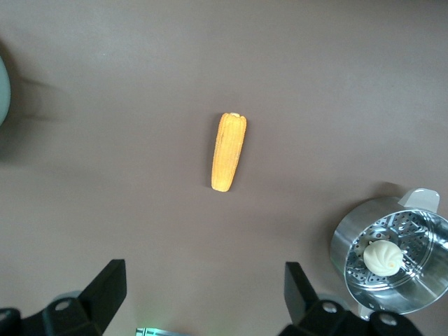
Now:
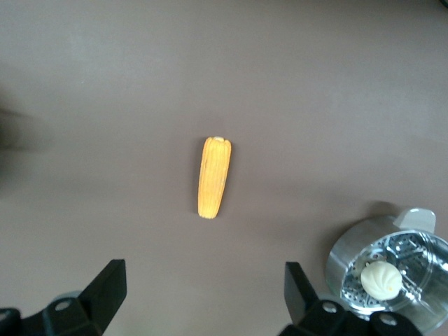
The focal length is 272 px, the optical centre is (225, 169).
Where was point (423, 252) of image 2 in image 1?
[424, 232]
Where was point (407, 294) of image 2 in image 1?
[408, 272]
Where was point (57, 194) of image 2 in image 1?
[75, 163]
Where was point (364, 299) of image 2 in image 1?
[365, 277]
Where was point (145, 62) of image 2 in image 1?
[165, 37]
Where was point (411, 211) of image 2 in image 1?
[416, 191]
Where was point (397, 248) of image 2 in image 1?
[400, 229]
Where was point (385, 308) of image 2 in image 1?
[386, 285]
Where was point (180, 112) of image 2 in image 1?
[198, 87]
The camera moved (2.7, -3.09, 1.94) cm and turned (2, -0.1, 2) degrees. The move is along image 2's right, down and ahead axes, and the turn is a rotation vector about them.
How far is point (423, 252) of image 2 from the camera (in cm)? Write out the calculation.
Same point in image 1: (424, 232)
Lens distortion: small
Without the rotation = (424, 232) rotated by (-2, 0.1, -2) degrees = (429, 235)
Parallax in y = 235 - 252 = -17 px
Pixels from centre = 235 - 169 = 66 px
Depth = (focal length * move down - pixels from centre * move ahead) / parallax = (272 * (-3.09) - 66 * 1.94) / (-17) = (-840.48 - 128.04) / (-17) = -968.52 / (-17) = 57.0 cm
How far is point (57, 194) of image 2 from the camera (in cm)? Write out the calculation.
Same point in image 1: (75, 163)
Lens distortion: small
Without the rotation = (75, 163) rotated by (-2, 0.1, -2) degrees = (76, 178)
Parallax in x = 76 - 57 = 19 px
Pixels from centre = 76 - 225 = -149 px
Depth = (focal length * move right - pixels from centre * move ahead) / parallax = (272 * 2.7 - (-149) * 1.94) / 19 = (734.4 - (-289.06)) / 19 = 1023.46 / 19 = 53.9 cm
